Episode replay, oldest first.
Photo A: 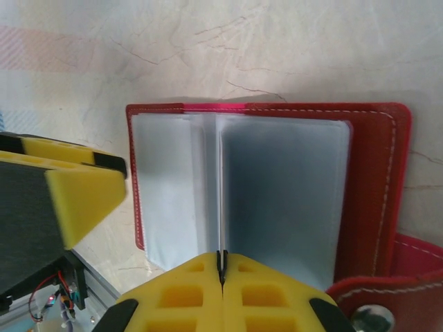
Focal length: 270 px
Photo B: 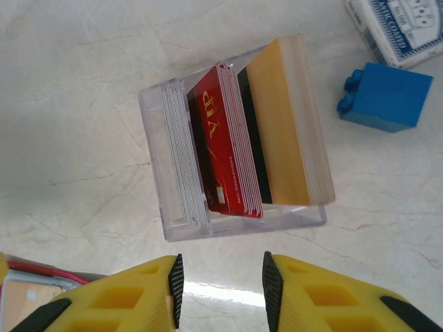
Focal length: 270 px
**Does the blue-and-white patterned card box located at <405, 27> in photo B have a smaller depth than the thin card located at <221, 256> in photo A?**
no

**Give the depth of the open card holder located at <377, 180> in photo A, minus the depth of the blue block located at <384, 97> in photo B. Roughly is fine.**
-78 mm

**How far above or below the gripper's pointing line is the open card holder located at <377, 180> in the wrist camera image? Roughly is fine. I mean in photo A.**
up 30 mm

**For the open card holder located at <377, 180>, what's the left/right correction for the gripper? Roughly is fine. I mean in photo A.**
right 50 mm

